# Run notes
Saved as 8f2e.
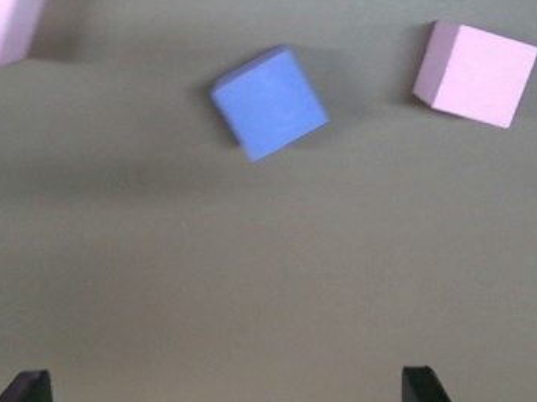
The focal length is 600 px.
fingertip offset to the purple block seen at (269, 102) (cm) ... 1.4 to the right / 7.0 up / 26.0 forward
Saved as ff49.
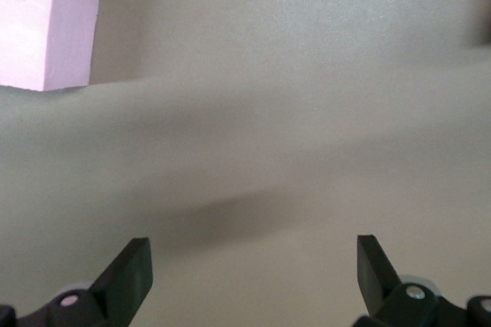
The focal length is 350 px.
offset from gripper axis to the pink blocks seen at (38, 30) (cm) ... 12.0 to the left / 10.2 up
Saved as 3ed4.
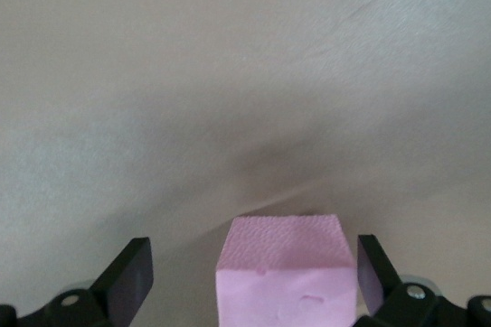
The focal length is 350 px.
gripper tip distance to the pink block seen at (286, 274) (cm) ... 2.4
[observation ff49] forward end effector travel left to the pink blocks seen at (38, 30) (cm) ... 3.9
